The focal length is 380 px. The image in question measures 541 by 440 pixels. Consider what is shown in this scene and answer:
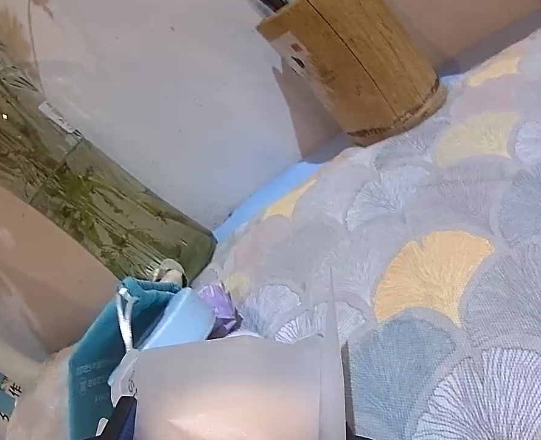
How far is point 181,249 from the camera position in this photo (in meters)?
0.321

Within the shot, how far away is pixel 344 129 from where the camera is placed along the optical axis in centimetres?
28.1

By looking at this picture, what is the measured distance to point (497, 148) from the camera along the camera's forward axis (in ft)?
0.542

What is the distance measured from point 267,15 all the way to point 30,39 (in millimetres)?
218

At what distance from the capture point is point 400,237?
0.171 meters

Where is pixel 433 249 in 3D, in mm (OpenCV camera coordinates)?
(70, 10, 152)

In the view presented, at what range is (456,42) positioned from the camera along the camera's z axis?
0.290 metres

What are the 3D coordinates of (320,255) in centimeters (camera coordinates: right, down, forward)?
(2.7, 1.9, 20.5)

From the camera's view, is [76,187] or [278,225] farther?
[76,187]

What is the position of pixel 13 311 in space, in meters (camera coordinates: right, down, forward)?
(-0.376, 0.118, 0.446)

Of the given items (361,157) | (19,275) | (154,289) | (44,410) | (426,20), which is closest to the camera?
(154,289)

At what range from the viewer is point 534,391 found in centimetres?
8.4

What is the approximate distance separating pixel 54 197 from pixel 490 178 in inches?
12.52

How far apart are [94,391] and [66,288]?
328mm

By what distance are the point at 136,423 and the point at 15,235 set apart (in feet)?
1.307

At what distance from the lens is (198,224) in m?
0.344

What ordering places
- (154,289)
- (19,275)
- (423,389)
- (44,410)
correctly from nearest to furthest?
(423,389)
(154,289)
(44,410)
(19,275)

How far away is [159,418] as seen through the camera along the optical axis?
95 millimetres

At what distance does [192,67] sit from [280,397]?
0.286m

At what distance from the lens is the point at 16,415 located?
34.4 cm

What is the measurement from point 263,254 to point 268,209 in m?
0.055

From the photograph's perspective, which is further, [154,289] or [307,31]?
[307,31]
